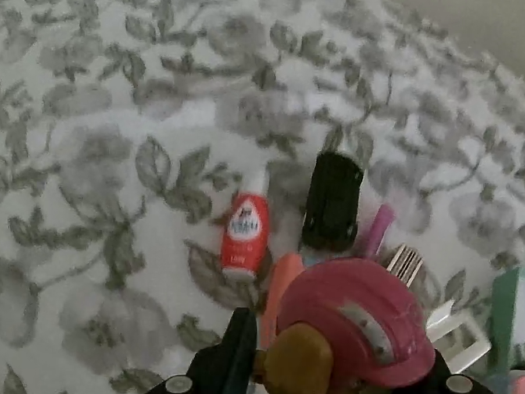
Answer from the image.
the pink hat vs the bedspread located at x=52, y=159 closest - the pink hat
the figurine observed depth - 87 millimetres
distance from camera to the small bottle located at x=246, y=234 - 210 millimetres
